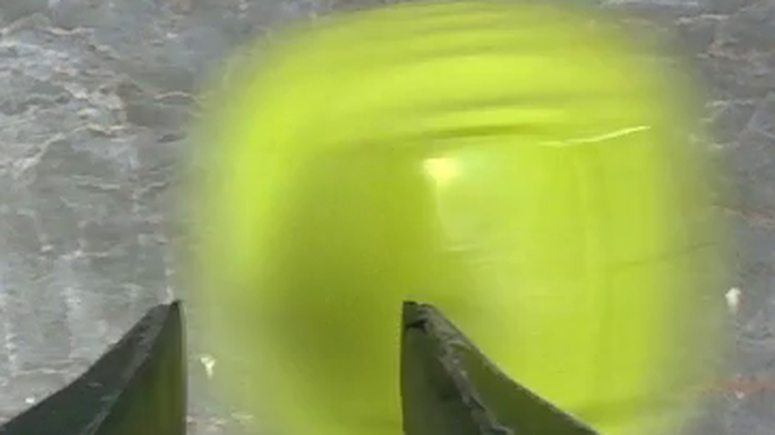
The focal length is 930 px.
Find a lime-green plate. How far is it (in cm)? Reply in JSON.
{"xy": [450, 157], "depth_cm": 19.0}
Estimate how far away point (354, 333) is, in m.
0.19
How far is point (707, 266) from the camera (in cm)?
21.7
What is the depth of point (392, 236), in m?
0.19
